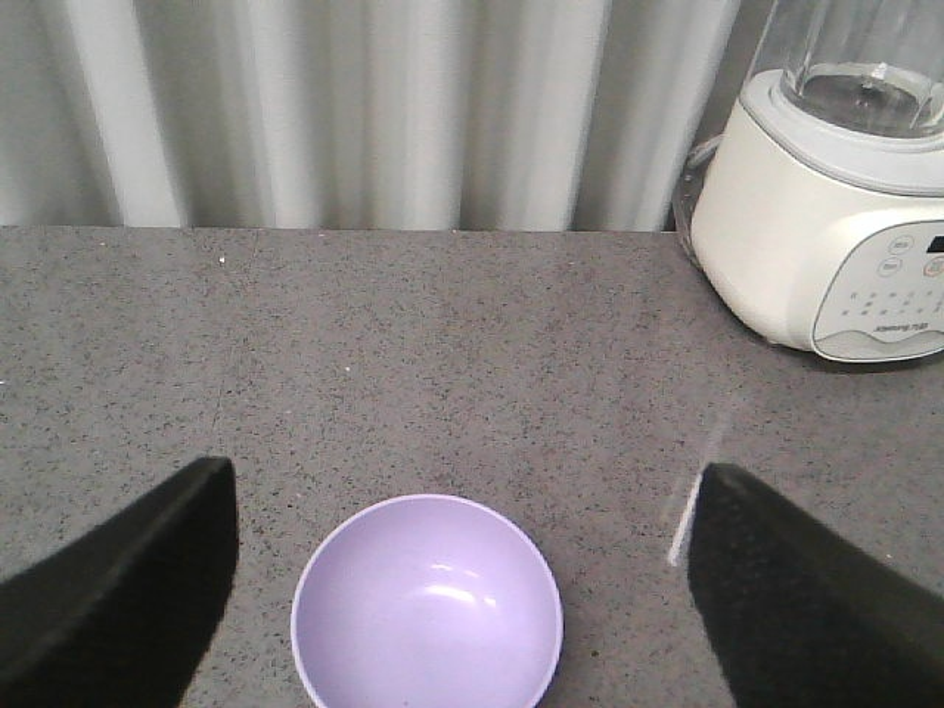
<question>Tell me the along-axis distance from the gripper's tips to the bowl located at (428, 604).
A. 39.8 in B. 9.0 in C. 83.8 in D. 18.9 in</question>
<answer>B.</answer>
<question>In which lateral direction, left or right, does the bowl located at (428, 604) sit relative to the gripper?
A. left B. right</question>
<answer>A.</answer>
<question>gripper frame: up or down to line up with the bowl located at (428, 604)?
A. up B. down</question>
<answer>B.</answer>
